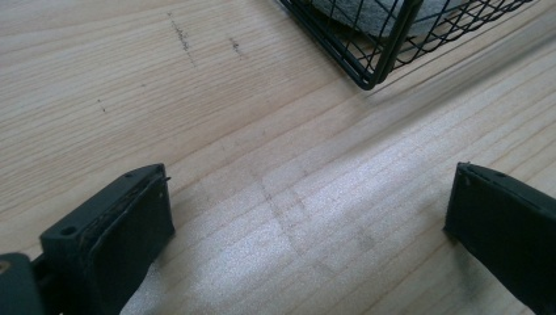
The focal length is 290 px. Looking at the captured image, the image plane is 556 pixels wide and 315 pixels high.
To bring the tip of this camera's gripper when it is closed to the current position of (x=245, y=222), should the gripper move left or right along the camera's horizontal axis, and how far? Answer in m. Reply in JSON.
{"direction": "left", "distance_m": 0.021}

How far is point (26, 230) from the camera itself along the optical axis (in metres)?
0.10

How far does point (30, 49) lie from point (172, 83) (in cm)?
7.2

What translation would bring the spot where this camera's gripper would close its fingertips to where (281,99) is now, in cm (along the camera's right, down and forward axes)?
(-0.8, -3.2, 0.5)

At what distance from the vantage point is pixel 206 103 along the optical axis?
0.12 m

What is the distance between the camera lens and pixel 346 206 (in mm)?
98

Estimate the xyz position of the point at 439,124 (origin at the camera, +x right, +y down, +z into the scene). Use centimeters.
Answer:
(6.4, -1.3, 11.3)

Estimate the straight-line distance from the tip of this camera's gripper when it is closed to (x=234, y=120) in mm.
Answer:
35

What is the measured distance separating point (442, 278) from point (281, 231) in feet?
0.17

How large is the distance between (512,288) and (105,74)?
15.9 centimetres

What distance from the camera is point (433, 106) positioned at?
11.6 cm

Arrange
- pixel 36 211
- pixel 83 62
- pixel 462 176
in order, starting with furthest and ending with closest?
pixel 83 62, pixel 36 211, pixel 462 176

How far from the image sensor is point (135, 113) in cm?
11.6

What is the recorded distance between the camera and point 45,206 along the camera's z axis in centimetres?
9.9

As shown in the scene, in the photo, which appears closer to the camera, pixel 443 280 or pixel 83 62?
pixel 443 280

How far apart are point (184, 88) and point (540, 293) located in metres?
0.13

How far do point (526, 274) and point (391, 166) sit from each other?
5.0 cm

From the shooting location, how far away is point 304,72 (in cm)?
12.5

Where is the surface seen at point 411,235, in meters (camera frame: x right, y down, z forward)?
(0.044, 0.026, 0.094)

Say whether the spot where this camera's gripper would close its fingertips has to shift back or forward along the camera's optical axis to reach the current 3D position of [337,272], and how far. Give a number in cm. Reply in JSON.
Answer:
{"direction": "back", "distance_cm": 2.5}

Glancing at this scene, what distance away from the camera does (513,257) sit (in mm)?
65

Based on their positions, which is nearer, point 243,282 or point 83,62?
point 243,282

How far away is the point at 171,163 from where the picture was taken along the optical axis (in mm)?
106

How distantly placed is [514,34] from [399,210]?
0.364 feet

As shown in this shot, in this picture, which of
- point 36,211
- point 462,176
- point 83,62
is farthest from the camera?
point 83,62

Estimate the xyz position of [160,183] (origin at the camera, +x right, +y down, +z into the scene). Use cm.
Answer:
(-3.2, 0.7, 7.8)
